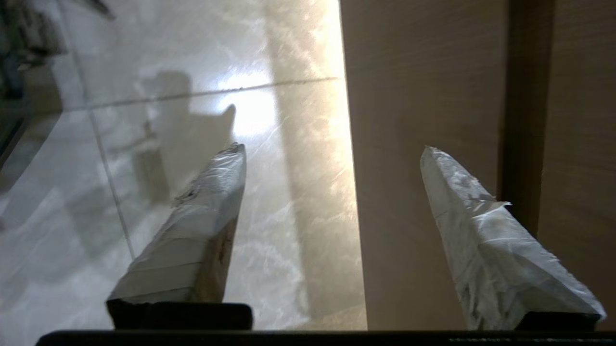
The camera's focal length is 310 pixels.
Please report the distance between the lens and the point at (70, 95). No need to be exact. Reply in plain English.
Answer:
52cm, roughly.
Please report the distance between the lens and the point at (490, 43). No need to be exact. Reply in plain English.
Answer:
21cm, roughly.
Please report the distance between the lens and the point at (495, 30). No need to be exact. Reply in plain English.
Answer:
20cm, roughly.
